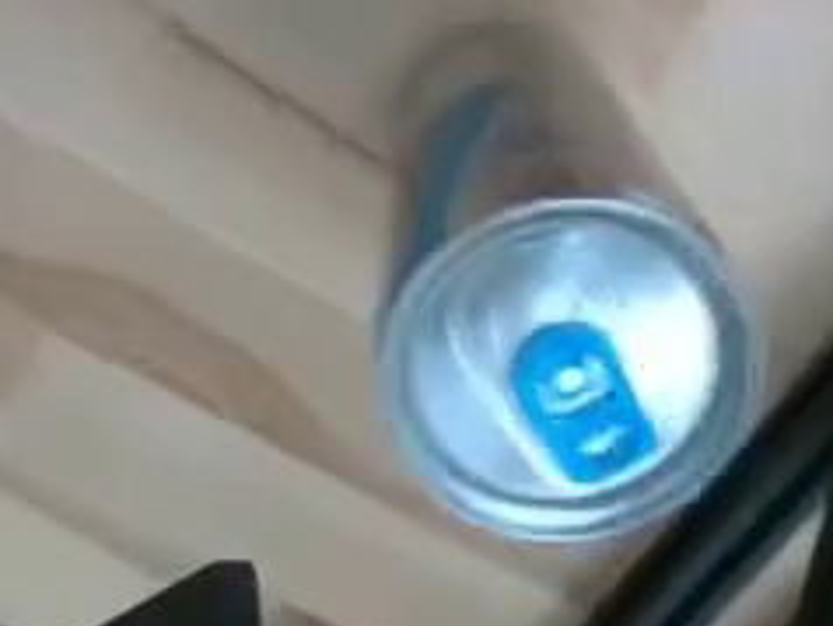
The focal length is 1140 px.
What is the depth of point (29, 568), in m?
0.329
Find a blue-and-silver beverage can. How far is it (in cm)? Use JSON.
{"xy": [568, 361], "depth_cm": 15.4}
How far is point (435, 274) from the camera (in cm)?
14.8
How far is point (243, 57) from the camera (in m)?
0.262
